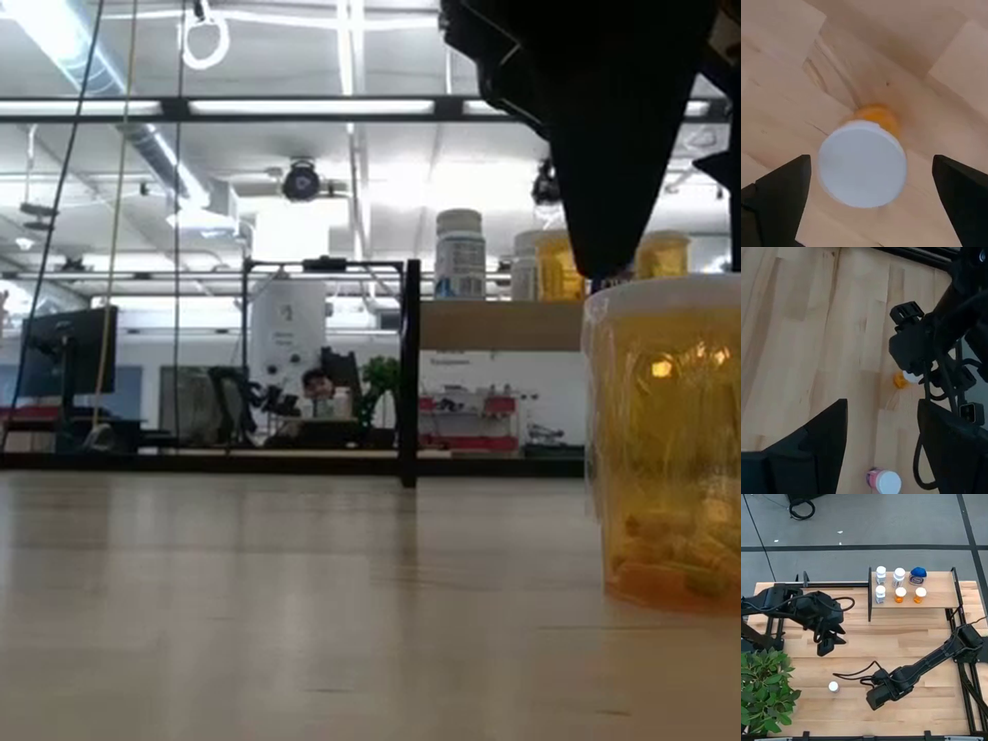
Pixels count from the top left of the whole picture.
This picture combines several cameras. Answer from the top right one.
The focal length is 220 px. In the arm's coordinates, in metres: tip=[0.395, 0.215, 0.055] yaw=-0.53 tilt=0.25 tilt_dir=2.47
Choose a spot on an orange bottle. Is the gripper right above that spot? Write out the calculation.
Orange bottle: at (862, 163)
Going straight down, the gripper lands at: (874, 163)
Gap right in the picture ≈ -0.005 m
Gap up in the picture ≈ 0.001 m
Picture right, in the arm's axes = (cos(yaw), sin(yaw)) = (cos(-0.53), sin(-0.53)) = (0.863, -0.506)
Picture up, in the arm's axes = (-sin(yaw), cos(yaw)) = (0.506, 0.863)
Move = gap right × picture right + gap up × picture up = -0.005 × (0.863, -0.506) + 0.001 × (0.506, 0.863) = (-0.004, 0.003) m
Goal = tip + move = (0.395, 0.215) + (-0.004, 0.003) = (0.391, 0.218) m
Length of the move = √((-0.004)² + 0.003²) = 0.005 m
Lined up (within 0.02 m)? 0.005 < 0.02, so yes
